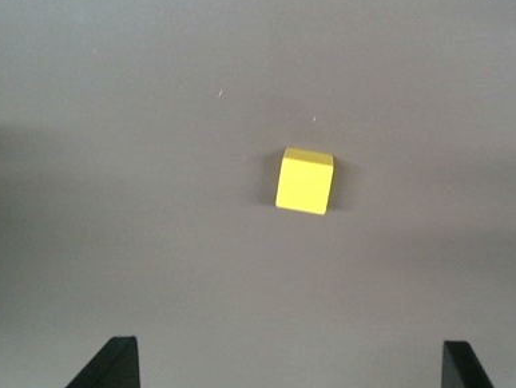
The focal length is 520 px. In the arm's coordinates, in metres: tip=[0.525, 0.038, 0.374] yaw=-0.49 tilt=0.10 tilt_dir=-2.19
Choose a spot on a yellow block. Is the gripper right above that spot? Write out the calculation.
Yellow block: at (306, 170)
Going straight down, the gripper lands at: (320, 144)
Gap right in the picture: about -0.012 m
Gap up in the picture: about -0.018 m
Picture right, in the arm's axes = (cos(yaw), sin(yaw)) = (cos(-0.49), sin(-0.49)) = (0.882, -0.471)
Picture up, in the arm's axes = (-sin(yaw), cos(yaw)) = (0.471, 0.882)
Move = gap right * picture right + gap up * picture up = -0.012 * (0.882, -0.471) + (-0.018) * (0.471, 0.882) = (-0.019, -0.010) m
Target = tip + move = (0.525, 0.038) + (-0.019, -0.010) = (0.506, 0.028) m
Length of the move = sqrt((-0.019)^2 + (-0.010)^2) = 0.021 m
Lined up (within 0.02 m)? 0.021 >= 0.02, so no
